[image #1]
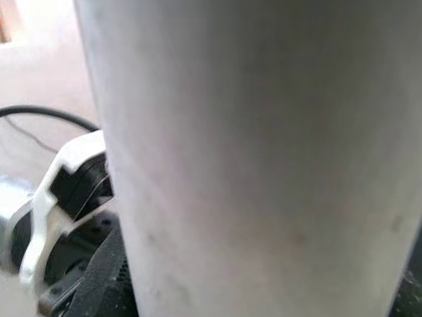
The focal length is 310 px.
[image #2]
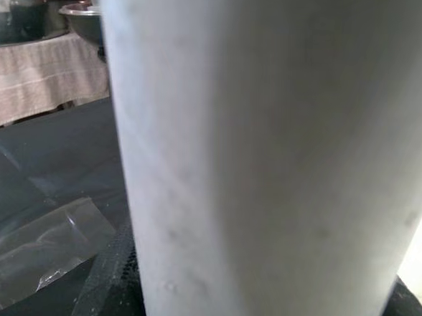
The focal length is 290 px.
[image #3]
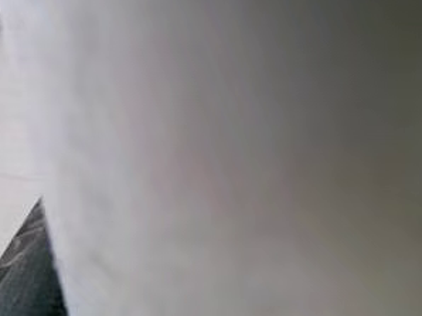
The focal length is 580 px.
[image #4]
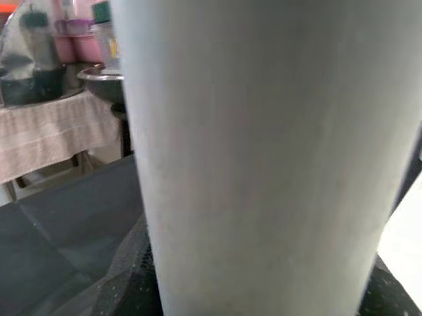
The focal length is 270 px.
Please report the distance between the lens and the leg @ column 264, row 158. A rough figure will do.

5 centimeters

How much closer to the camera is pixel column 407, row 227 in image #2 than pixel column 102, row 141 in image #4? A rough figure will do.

88 centimeters

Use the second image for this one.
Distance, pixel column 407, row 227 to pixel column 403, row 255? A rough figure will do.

1 centimeter

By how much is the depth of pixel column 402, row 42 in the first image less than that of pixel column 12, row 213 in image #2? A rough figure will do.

20 centimeters

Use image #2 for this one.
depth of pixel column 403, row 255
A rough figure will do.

6 centimeters

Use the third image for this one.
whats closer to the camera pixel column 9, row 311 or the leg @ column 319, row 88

the leg @ column 319, row 88

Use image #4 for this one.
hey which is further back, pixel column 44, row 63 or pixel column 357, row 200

pixel column 44, row 63

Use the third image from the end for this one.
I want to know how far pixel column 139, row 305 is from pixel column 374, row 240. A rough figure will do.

5 centimeters

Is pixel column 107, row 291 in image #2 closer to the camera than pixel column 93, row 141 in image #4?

yep

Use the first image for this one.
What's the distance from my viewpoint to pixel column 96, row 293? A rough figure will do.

6 centimeters

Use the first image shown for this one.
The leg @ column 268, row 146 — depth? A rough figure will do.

5 centimeters

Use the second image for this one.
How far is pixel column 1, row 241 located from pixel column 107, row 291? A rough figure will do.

21 centimeters

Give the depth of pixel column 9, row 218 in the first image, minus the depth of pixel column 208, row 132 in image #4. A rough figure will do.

18 centimeters

